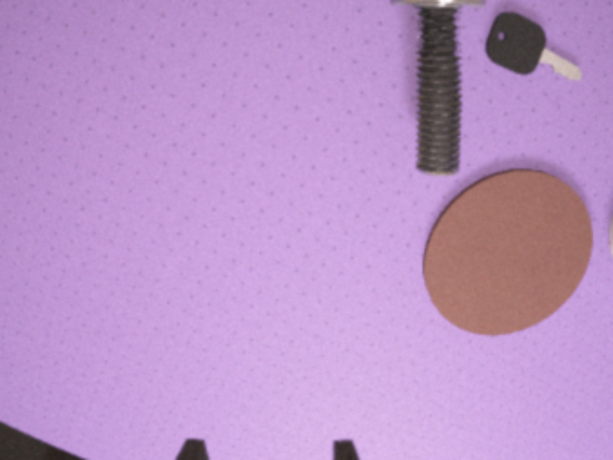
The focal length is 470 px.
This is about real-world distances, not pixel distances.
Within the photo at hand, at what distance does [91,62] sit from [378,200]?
0.493 feet

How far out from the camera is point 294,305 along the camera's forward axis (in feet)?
0.817

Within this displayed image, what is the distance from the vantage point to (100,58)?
7.55 inches

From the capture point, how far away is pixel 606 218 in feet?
0.748

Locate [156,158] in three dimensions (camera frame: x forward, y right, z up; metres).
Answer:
(0.213, -0.070, 0.035)

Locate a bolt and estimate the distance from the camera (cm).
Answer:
[437,53], 17.1 cm

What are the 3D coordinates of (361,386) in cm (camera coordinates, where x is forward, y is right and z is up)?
(27.6, 3.4, -9.6)

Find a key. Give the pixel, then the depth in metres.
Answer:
(523,46), 0.189 metres

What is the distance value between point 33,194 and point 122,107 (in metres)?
0.069

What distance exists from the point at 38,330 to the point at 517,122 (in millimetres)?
292

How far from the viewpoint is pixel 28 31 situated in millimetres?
183

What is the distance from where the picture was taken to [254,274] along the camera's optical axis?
24.1cm

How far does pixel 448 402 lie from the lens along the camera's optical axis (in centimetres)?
28.4

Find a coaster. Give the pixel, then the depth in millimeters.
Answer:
(506, 252), 233 millimeters

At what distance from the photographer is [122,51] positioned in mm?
191

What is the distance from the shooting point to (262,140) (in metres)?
0.211

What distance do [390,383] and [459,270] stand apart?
88 mm
